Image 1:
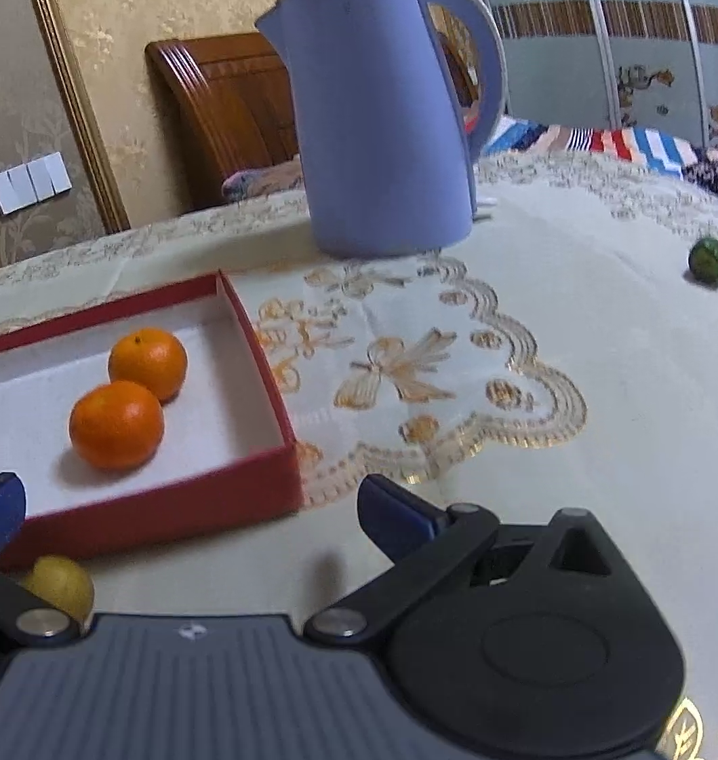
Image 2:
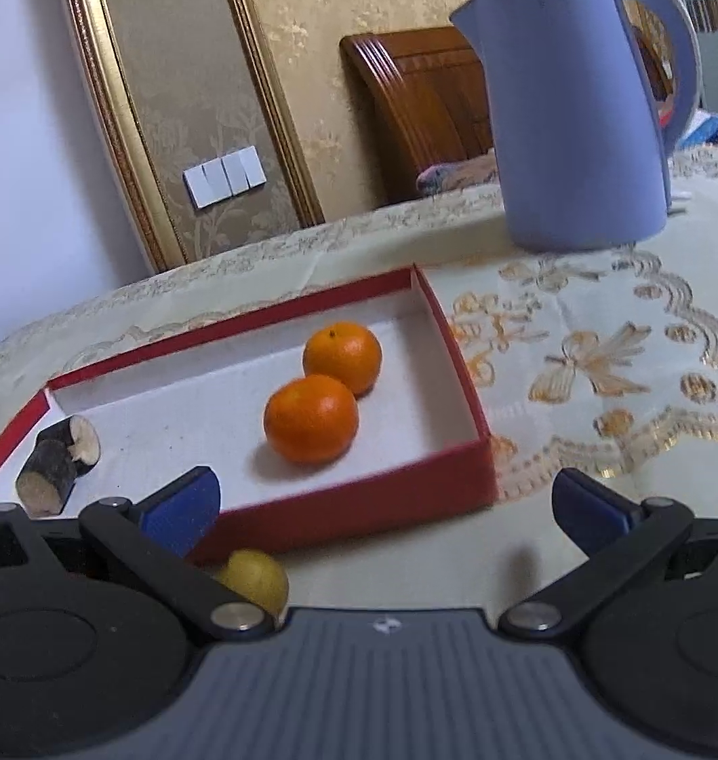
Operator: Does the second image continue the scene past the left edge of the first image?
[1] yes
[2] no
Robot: 1
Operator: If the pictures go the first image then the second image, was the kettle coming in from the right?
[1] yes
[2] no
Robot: 2
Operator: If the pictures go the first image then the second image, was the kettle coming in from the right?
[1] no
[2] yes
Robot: 1
